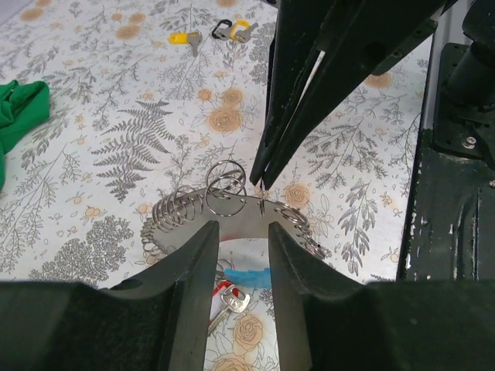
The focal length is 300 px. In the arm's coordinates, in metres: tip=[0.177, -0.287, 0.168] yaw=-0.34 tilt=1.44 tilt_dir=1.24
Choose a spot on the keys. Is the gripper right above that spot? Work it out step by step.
Keys: pixel (226, 297)
Spot straight below the gripper: (252, 298)
Error right in the picture ≈ -0.024 m
Error up in the picture ≈ 0.000 m
Picture right, in the arm's axes = (cos(yaw), sin(yaw)) = (cos(-0.34), sin(-0.34)) = (0.943, -0.333)
Picture up, in the arm's axes = (-sin(yaw), cos(yaw)) = (0.333, 0.943)
Move = error right × picture right + error up × picture up = -0.024 × (0.943, -0.333) + 0.000 × (0.333, 0.943) = (-0.023, 0.008) m
New position = tip + move = (0.177, -0.287) + (-0.023, 0.008) = (0.154, -0.279) m
Length of the move = √((-0.023)² + 0.008²) = 0.024 m
Lined up (within 0.02 m)? 0.024 ≥ 0.02, so no
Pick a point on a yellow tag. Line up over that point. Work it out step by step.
Yellow tag: pixel (183, 37)
Spot straight below the gripper: (252, 298)
Error right in the picture ≈ -0.106 m
Error up in the picture ≈ 0.399 m
Picture right, in the arm's axes = (cos(yaw), sin(yaw)) = (cos(-0.34), sin(-0.34)) = (0.943, -0.333)
Picture up, in the arm's axes = (-sin(yaw), cos(yaw)) = (0.333, 0.943)
Move = error right × picture right + error up × picture up = -0.106 × (0.943, -0.333) + 0.399 × (0.333, 0.943) = (0.033, 0.412) m
New position = tip + move = (0.177, -0.287) + (0.033, 0.412) = (0.210, 0.125) m
Length of the move = √(0.033² + 0.412²) = 0.413 m
Already lined up (within 0.02 m)? 0.413 ≥ 0.02, so no
